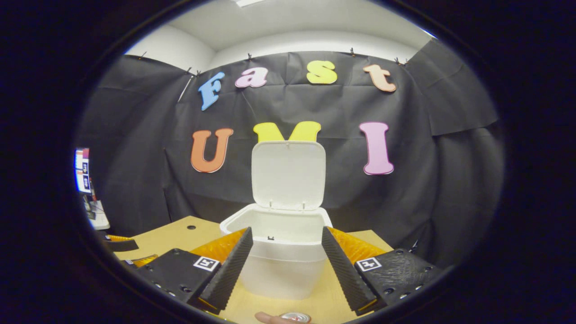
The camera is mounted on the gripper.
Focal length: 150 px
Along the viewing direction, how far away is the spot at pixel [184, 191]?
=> 773 millimeters.
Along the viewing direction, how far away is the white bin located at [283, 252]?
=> 186 millimeters.
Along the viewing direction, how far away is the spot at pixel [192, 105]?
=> 803 millimeters.
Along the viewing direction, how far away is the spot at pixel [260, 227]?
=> 383 millimeters.
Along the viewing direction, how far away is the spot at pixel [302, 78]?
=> 723 millimeters.
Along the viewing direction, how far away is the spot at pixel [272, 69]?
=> 772 millimeters.
